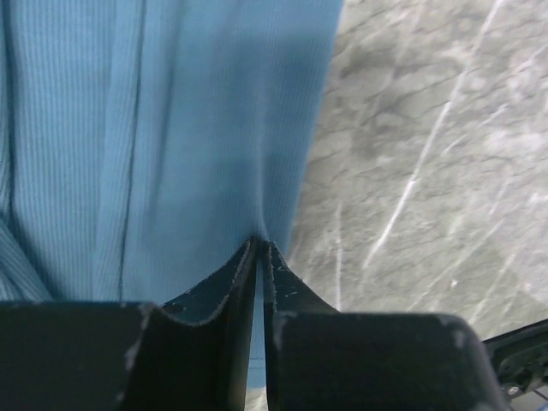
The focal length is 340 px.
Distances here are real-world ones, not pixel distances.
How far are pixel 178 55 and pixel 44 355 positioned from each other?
111mm

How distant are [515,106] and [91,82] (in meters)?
0.212

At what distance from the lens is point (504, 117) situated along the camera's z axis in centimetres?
18.7

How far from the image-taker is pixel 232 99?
132mm

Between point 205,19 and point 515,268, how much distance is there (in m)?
0.273

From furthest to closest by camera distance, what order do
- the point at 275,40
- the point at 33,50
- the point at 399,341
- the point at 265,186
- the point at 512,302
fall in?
1. the point at 512,302
2. the point at 265,186
3. the point at 275,40
4. the point at 33,50
5. the point at 399,341

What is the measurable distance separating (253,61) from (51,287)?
12.1cm

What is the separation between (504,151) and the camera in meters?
0.198

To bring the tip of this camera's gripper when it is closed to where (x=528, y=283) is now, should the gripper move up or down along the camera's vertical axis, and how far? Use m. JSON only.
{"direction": "down", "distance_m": 0.044}

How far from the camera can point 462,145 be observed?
184mm

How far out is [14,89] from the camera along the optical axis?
0.106 meters

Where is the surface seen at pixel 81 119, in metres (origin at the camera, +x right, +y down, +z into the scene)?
(-0.067, -0.031, 0.116)

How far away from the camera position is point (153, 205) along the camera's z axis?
0.445 feet

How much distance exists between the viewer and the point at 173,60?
0.387 ft

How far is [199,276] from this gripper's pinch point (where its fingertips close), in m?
0.032

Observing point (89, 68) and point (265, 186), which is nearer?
point (89, 68)

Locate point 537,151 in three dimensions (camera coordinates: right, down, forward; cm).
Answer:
(16.6, -3.5, 20.8)

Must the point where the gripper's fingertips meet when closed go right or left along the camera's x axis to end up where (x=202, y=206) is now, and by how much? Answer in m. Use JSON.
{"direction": "left", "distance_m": 0.024}

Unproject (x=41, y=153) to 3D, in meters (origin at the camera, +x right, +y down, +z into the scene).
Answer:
(-0.080, -0.019, 0.115)

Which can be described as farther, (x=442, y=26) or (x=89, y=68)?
(x=442, y=26)

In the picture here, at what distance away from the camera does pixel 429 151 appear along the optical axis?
0.585 ft

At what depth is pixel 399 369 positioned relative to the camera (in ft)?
0.099

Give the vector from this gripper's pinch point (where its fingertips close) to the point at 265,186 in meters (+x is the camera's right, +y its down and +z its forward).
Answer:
(0.002, -0.027, 0.002)

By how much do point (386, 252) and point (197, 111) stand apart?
5.27 inches

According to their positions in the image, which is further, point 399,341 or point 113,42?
point 113,42

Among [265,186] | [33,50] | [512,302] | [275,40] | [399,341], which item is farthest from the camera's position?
[512,302]

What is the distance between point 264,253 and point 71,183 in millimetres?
75
